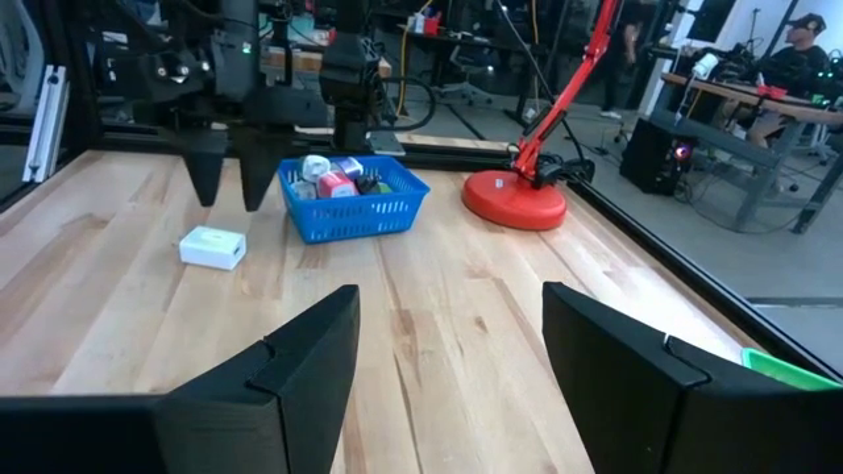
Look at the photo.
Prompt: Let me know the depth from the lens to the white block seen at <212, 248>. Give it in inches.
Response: 15.3 in

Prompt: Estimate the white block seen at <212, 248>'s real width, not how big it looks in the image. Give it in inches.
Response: 1.4 in

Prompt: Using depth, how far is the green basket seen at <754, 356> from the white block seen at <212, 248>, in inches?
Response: 17.4 in

